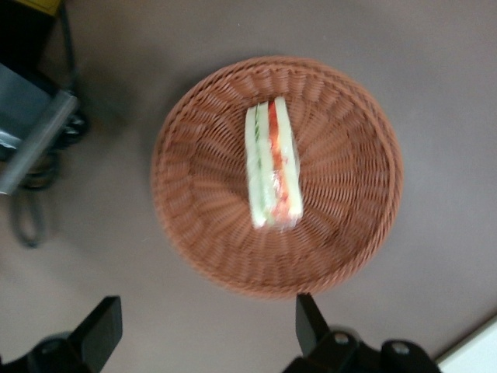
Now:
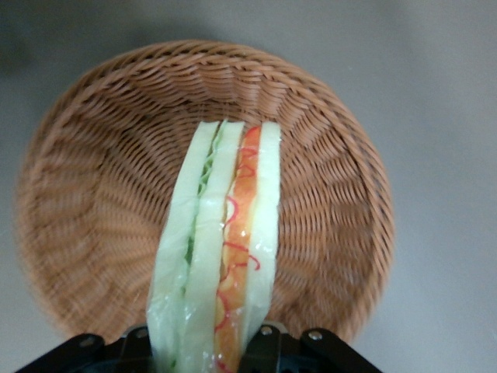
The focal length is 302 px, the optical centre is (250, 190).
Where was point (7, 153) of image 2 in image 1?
[131, 185]
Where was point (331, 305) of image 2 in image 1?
[372, 200]
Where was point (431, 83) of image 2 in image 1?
[385, 23]
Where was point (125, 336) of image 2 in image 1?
on the gripper
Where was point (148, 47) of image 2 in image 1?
[198, 84]
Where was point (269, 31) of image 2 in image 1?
[262, 38]
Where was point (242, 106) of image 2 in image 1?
[264, 95]
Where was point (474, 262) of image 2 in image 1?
[469, 134]
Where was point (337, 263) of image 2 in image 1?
[366, 171]
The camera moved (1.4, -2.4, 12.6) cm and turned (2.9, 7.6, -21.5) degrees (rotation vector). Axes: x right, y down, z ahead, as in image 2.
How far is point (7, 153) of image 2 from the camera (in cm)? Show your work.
Same point in image 1: (131, 185)
Lens distortion: small
With the camera's turn undone = (131, 185) rotated by (-2.9, -7.6, 21.5) degrees = (91, 147)
Shift in x = 91 - 7 = 84 px
Pixels from centre = 91 - 250 = -159 px
Depth = (focal length * move right - pixels from centre * move ahead) / shift = (302 * 1.4 - (-159) * 12.6) / 84 = (422.8 - (-2003.4)) / 84 = 2426.2 / 84 = 28.9 cm
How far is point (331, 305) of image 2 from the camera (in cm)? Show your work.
Same point in image 1: (372, 200)
Lens distortion: small
With the camera's turn undone = (372, 200) rotated by (-2.9, -7.6, 21.5) degrees = (315, 250)
Shift in y = 250 - 305 = -55 px
Pixels from centre = 250 - 190 = 60 px
Depth = (focal length * move down - pixels from centre * move ahead) / shift = (302 * (-2.4) - 60 * 12.6) / (-55) = (-724.8 - 756) / (-55) = -1480.8 / (-55) = 26.9 cm
